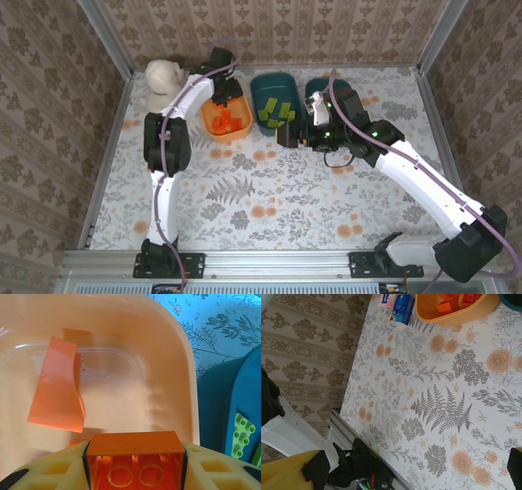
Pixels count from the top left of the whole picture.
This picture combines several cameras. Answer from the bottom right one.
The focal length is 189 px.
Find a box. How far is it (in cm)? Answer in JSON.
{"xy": [404, 309], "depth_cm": 47.6}
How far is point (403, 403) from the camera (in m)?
0.469
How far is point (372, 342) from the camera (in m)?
0.605
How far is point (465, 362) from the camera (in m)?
0.366
